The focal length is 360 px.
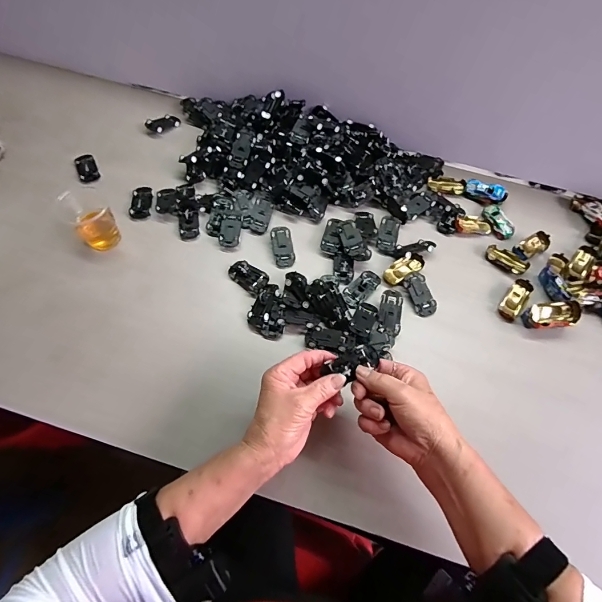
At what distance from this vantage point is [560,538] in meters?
0.479

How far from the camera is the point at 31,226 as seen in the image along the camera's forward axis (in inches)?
21.17

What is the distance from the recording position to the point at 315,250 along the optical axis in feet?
1.803

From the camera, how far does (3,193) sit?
0.574 metres

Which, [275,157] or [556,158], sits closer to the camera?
[275,157]

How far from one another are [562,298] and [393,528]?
383mm

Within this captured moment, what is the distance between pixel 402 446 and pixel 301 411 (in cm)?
10.3

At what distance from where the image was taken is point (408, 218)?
573 mm

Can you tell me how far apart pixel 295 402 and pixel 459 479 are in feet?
0.517

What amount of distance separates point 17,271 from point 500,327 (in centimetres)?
69.8

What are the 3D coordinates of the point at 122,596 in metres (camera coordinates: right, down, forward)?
(-0.146, 0.243, 0.304)

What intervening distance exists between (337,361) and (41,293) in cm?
43.4

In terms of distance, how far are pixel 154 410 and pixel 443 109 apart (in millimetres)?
1324

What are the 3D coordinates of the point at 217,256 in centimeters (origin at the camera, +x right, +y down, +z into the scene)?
(-12.3, -6.6, 53.7)

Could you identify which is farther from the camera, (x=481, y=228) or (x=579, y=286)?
(x=481, y=228)

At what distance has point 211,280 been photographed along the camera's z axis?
0.522m

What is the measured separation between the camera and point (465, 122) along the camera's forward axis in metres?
1.180

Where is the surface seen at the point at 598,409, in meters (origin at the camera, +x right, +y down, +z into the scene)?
(0.432, 0.158, 0.507)

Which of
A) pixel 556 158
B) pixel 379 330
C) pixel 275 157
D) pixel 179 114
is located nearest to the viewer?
pixel 379 330

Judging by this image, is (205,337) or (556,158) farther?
(556,158)

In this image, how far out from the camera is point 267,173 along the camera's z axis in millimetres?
580

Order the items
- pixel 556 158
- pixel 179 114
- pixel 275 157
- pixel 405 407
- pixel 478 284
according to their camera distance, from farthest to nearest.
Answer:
pixel 556 158 → pixel 179 114 → pixel 275 157 → pixel 478 284 → pixel 405 407

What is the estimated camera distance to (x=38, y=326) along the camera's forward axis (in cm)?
50.7
